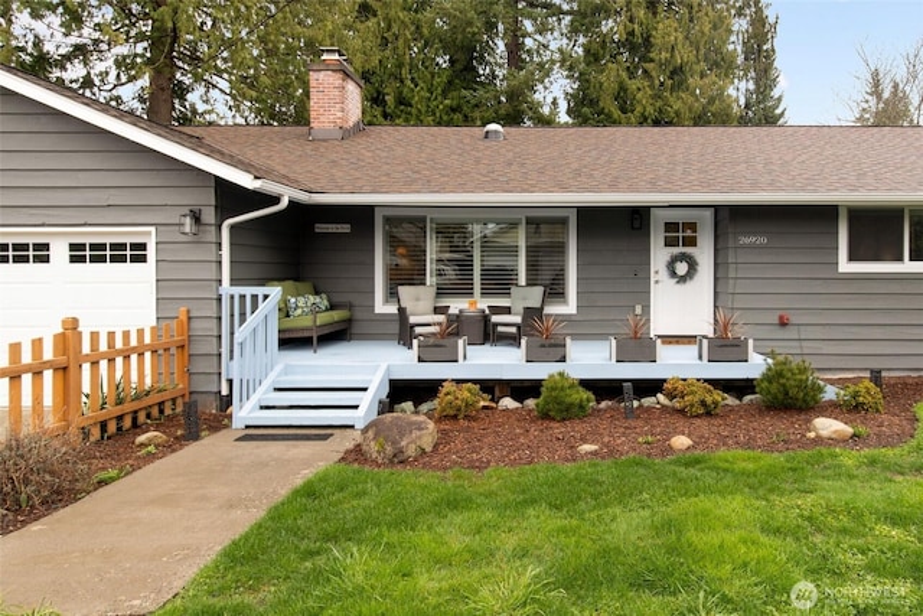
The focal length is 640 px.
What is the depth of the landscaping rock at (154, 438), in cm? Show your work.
Opposite edges: (134, 441), (169, 439)
Real size ≈ 29.7 cm
Apparent size = √((169 − 134)² + (441 − 439)²) = 35 px
Distance from the camera = focal length × real size / apparent size = 640 × 29.7 / 35 = 543.1 cm
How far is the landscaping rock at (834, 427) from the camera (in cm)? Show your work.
Opposite edges: (810, 425), (853, 434)
Real size ≈ 35.1 cm
Apparent size = √((853 − 810)² + (434 − 425)²) = 44 px
Distance from the camera = focal length × real size / apparent size = 640 × 35.1 / 44 = 510.5 cm
